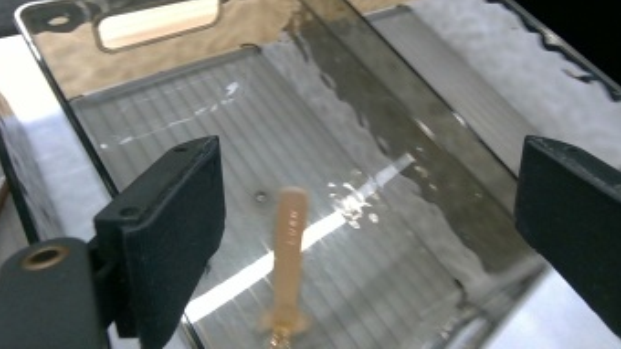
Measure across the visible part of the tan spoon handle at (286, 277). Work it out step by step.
Physical span ≈ 7.9 cm
Opposite edges: (282, 327), (294, 189)
Span in the image = √((294 - 282)² + (327 - 189)²) = 139 px
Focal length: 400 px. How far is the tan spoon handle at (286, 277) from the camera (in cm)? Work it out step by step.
Depth = focal length · physical span / span in the image = 400 · 7.9 / 139 = 22.7 cm
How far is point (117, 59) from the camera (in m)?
0.266
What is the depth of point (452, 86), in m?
0.374
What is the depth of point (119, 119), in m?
0.263
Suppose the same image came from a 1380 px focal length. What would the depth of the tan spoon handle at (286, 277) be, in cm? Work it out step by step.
Depth = focal length · physical span / span in the image = 1380 · 7.9 / 139 = 78.4 cm
